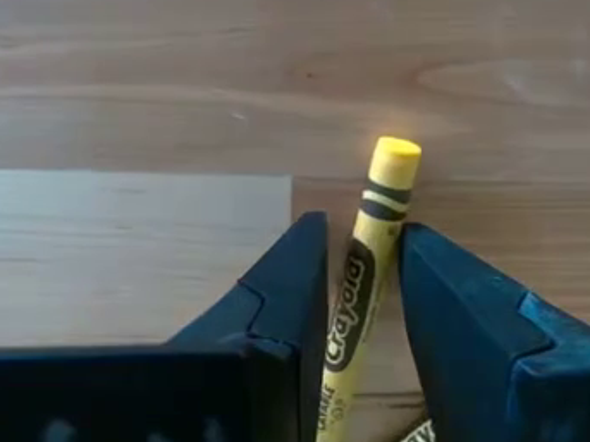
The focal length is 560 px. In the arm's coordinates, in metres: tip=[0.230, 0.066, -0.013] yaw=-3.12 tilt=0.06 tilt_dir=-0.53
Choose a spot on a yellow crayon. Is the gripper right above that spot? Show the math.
Yellow crayon: pixel (367, 265)
Going straight down, the gripper lands at: (375, 242)
Error right in the image ≈ -0.002 m
Error up in the image ≈ -0.004 m
Image right, in the arm's axes = (cos(yaw), sin(yaw)) = (cos(-3.12), sin(-3.12)) = (-1.000, -0.022)
Image up, in the arm's axes = (-sin(yaw), cos(yaw)) = (0.022, -1.000)
Move = error right * image right + error up * image up = -0.002 * (-1.000, -0.022) + (-0.004) * (0.022, -1.000) = (0.002, 0.004) m
Goal = tip + move = (0.230, 0.066) + (0.002, 0.004) = (0.232, 0.070) m
Length of the move = sqrt(0.002^2 + 0.004^2) = 0.004 m
Lined up (within 0.02 m)? 0.004 < 0.02, so yes
